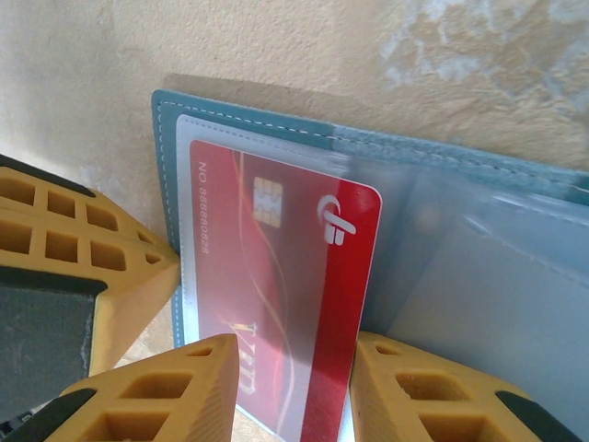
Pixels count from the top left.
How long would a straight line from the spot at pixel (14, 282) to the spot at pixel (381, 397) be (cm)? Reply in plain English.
Just about 7.6 cm.
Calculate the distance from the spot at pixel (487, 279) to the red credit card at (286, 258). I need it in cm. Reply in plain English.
About 4.3 cm, straight-line.
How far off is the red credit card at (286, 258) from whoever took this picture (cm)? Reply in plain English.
Depth: 8.7 cm.
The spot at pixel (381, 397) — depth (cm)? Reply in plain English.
Its depth is about 6.3 cm.
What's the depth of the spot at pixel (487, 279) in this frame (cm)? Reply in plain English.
That's 7.1 cm.
